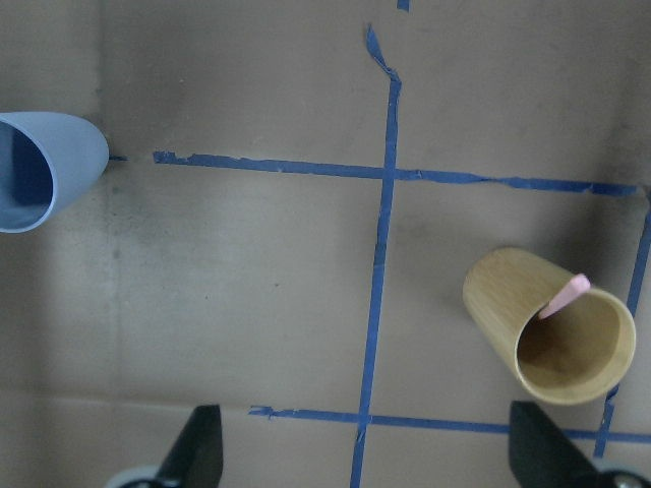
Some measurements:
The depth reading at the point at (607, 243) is 42.4 centimetres.
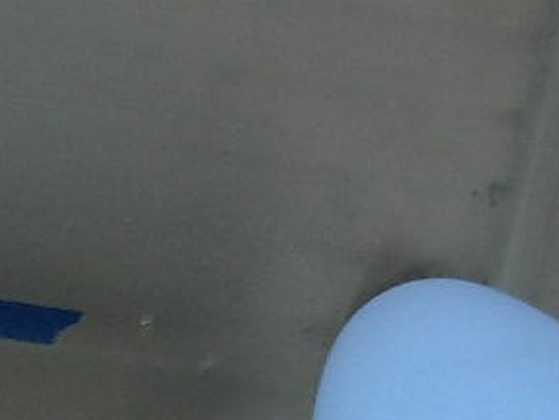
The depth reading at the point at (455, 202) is 23.2 centimetres.
